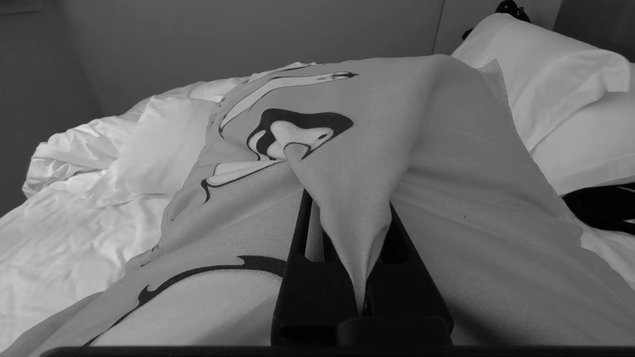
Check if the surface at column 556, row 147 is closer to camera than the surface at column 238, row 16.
Yep
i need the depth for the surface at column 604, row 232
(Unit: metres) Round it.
0.7 m
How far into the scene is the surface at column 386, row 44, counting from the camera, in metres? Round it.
2.1 m
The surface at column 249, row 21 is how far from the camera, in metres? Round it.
2.1 m
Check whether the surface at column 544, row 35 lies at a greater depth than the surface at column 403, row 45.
Nope
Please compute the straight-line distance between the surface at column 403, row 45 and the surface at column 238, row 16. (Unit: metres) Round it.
1.1 m
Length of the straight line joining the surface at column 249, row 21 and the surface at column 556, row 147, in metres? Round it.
1.9 m
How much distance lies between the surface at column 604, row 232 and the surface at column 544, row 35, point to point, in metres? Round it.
0.5 m
